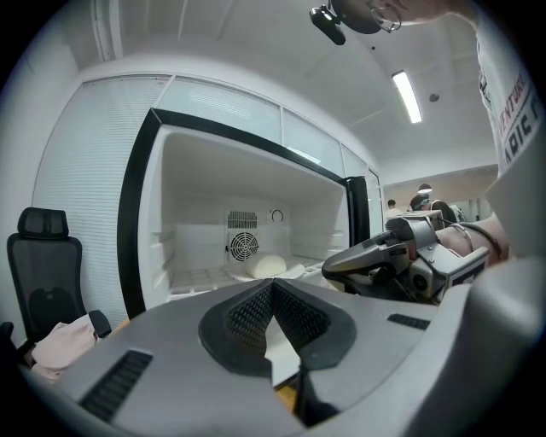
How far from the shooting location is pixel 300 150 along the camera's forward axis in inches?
45.40

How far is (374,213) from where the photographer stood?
7.513 feet

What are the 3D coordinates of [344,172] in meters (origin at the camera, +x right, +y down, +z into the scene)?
(0.955, -0.596, 1.561)

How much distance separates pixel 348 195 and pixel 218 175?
0.285 m

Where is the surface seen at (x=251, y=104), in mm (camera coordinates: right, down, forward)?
(-196, -1002, 924)

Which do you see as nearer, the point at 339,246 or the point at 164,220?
the point at 164,220

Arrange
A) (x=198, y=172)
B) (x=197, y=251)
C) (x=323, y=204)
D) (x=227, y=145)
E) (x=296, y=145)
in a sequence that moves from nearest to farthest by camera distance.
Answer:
(x=227, y=145), (x=198, y=172), (x=197, y=251), (x=323, y=204), (x=296, y=145)

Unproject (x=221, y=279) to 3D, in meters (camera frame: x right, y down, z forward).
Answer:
(-0.090, 0.108, 0.201)

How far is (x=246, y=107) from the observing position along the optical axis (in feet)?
2.939

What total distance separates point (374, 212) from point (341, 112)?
2.042 meters

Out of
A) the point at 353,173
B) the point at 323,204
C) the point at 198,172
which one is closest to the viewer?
the point at 198,172

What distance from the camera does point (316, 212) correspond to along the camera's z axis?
34.1cm

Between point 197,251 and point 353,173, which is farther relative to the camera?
point 353,173

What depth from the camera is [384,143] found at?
87.23 inches

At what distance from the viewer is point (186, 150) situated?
4.67 inches

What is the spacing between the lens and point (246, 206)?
34.6 centimetres

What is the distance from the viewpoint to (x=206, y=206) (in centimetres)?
28.4

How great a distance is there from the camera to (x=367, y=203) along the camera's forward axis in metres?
0.269

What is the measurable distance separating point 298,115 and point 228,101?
2.527 feet

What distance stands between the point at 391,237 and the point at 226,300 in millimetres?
184

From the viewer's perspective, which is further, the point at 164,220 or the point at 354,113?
the point at 354,113

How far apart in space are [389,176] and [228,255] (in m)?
3.701

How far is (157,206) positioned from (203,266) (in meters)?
0.210
